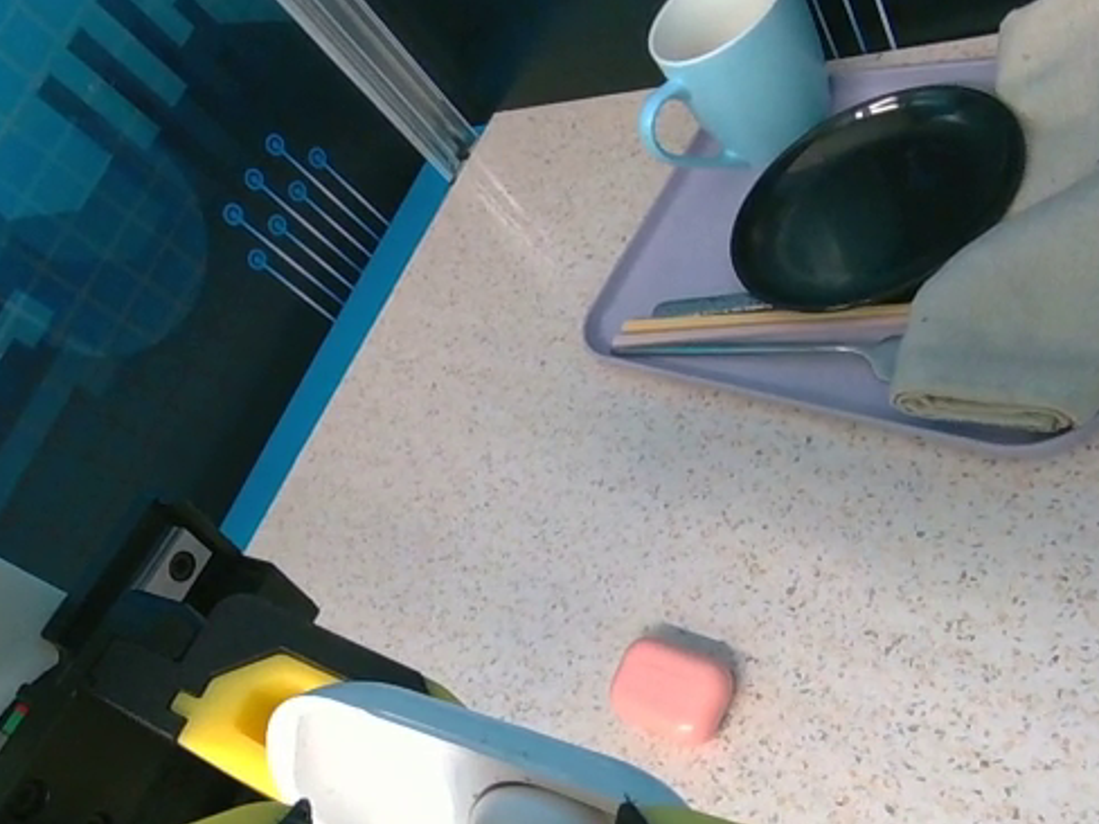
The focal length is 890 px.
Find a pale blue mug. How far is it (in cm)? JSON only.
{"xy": [735, 48], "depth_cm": 47.4}
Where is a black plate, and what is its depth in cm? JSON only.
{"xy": [910, 172], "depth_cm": 46.9}
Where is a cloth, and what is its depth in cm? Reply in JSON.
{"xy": [1025, 334], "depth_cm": 37.4}
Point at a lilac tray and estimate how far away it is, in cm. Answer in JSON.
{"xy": [676, 260], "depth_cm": 56.9}
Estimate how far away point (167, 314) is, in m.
0.74
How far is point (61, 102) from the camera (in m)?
0.66
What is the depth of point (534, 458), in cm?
58.2
